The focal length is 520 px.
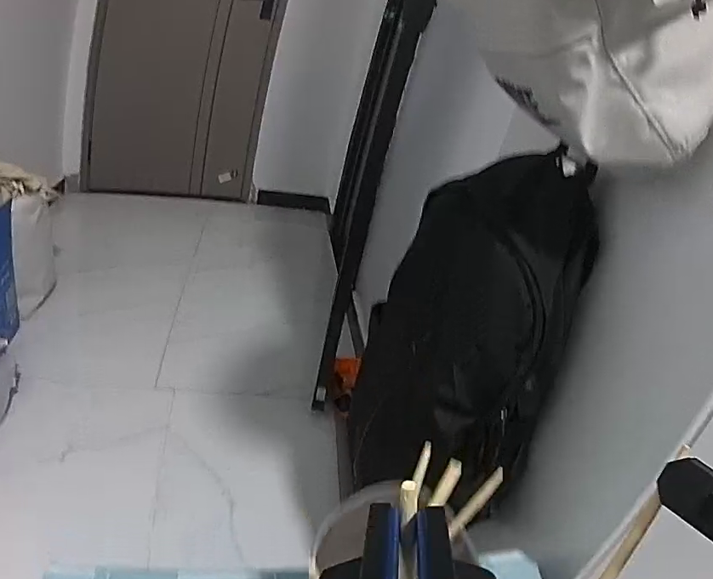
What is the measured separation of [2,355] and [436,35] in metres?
1.268

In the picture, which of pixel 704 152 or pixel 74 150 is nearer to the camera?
pixel 704 152

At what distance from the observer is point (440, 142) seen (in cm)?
105.9

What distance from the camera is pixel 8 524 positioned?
753 millimetres

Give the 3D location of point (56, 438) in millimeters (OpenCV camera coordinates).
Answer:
(-659, 286, 973)

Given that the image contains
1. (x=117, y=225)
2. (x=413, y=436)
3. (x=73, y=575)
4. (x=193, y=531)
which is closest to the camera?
(x=73, y=575)

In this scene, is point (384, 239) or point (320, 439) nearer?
point (320, 439)

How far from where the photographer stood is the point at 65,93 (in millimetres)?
2021

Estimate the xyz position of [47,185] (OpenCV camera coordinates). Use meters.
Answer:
(-0.885, -0.339, 1.310)

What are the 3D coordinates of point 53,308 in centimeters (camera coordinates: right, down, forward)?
(-91.6, 1.3, 140.2)

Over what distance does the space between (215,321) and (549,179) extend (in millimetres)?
1188

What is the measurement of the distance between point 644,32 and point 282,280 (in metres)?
1.585

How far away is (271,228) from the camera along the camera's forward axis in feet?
7.378

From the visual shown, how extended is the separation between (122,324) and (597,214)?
4.240ft

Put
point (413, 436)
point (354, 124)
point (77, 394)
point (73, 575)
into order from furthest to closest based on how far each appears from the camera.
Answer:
point (354, 124), point (77, 394), point (413, 436), point (73, 575)

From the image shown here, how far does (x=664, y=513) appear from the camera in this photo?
0.401 metres

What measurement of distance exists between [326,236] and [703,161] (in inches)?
76.70

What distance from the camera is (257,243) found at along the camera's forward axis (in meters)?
2.064

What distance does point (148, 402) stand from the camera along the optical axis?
45.00 inches

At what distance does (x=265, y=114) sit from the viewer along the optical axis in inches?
91.15

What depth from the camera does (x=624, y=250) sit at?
0.459 m

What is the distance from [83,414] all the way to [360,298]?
2.727 ft

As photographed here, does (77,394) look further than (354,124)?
No
